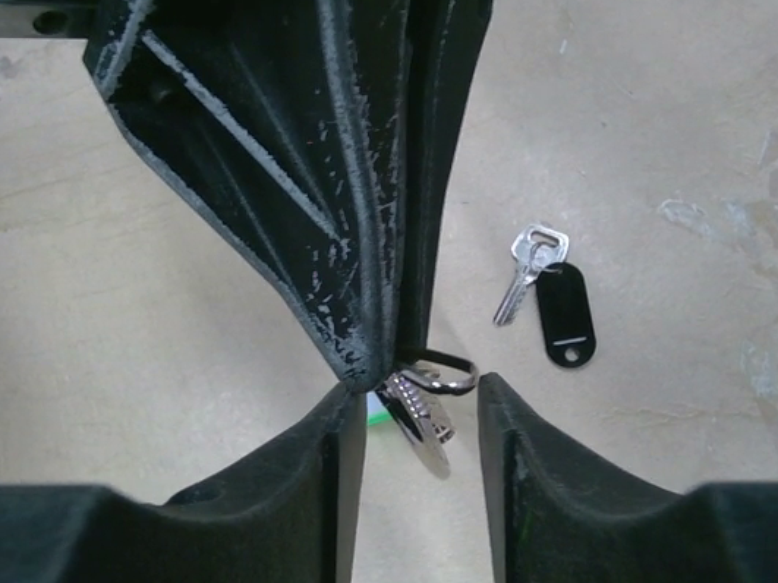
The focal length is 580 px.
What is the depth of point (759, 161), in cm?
26.9
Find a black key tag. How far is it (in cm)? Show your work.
Pixel: (564, 311)
Opposite edges: (555, 264), (575, 366)
Size in the image = √((575 - 555)² + (366 - 264)²) = 104 px
Physical size ≈ 4.7 cm
Depth = focal length · physical size / size in the image = 580 · 4.7 / 104 = 26.2 cm
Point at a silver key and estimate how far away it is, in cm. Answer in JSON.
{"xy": [538, 248], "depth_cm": 27.3}
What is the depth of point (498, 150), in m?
0.294
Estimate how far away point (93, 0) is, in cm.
10.4
